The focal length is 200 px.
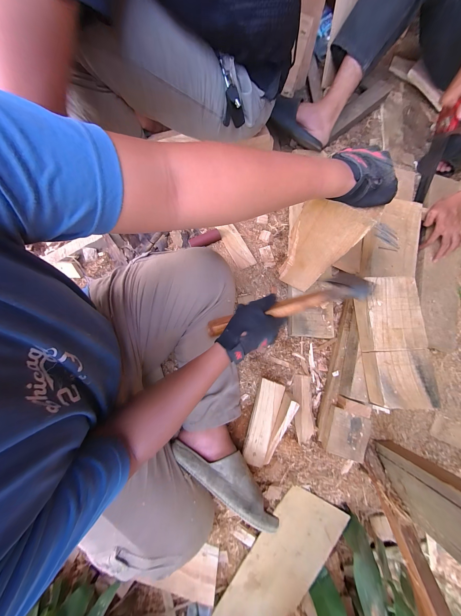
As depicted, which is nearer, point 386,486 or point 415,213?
point 386,486

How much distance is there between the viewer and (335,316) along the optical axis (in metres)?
0.622

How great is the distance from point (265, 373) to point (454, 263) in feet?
2.187

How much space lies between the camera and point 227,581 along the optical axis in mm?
547

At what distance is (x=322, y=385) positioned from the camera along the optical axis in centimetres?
57.1

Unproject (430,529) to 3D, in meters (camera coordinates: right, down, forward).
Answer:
(0.366, 0.406, 0.372)

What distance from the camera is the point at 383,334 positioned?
0.455 meters

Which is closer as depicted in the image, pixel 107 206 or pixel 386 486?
pixel 107 206

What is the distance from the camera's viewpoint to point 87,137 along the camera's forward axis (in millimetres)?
182

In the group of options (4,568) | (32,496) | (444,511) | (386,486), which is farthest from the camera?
(386,486)

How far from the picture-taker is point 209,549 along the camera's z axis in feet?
1.796

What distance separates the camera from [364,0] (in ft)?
1.811

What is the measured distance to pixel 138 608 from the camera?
609 millimetres

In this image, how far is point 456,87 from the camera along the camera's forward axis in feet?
1.782

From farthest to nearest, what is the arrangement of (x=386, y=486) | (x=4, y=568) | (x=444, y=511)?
(x=386, y=486) > (x=444, y=511) > (x=4, y=568)

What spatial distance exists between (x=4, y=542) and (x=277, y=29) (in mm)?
816

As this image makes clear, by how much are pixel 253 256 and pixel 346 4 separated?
0.795m

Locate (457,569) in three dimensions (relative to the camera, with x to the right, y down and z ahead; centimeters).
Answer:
(93.7, 108.1, 83.8)

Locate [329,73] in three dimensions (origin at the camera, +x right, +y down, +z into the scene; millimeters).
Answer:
(341, -807, 699)

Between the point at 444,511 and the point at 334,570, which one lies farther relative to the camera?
the point at 334,570

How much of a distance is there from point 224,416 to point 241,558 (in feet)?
1.364

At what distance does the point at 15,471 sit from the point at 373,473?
66.0 cm

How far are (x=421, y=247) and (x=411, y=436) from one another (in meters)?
0.560
